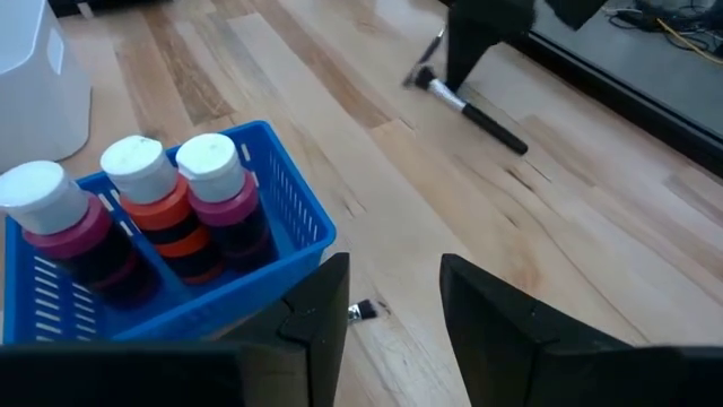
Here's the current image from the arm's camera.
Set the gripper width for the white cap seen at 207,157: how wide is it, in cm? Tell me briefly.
Side to side, the width of the white cap seen at 207,157 is about 2.5 cm.
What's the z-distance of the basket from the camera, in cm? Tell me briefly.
In camera coordinates, the basket has a depth of 18.6 cm.
